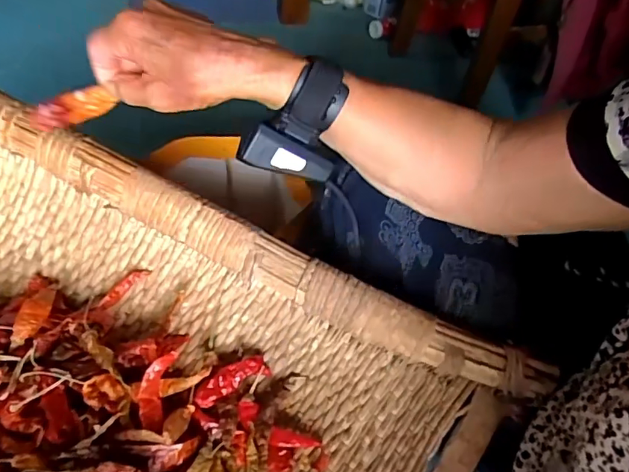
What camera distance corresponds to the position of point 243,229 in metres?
0.39

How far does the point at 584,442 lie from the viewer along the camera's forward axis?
0.27 meters

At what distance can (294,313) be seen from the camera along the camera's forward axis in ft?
1.27

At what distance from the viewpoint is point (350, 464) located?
333 millimetres

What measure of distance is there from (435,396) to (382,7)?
163.1 cm

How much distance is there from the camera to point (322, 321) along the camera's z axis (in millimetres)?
382

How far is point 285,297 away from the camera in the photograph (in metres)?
0.39

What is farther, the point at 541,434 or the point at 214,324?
the point at 214,324

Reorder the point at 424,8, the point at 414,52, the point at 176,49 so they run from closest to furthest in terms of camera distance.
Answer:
the point at 176,49 < the point at 424,8 < the point at 414,52

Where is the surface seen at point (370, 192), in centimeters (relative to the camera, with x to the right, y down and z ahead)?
(4.6, -3.6, 40.0)

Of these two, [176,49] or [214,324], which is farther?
[214,324]

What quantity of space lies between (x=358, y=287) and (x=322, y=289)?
0.03 metres

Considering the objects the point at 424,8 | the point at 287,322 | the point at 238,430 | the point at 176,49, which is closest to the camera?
the point at 176,49

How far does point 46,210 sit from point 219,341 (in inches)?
7.74

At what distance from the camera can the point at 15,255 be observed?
0.43m

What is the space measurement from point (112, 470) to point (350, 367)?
17.5cm

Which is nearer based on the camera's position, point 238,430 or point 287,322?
point 238,430

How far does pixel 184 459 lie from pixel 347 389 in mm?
125

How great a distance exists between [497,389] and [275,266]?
19.3cm

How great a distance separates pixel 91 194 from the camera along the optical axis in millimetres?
416

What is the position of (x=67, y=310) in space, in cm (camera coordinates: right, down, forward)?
(-20.1, 6.1, 39.1)

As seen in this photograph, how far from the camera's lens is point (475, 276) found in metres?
0.39

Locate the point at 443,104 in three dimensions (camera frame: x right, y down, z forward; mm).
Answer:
(95, -97, 353)
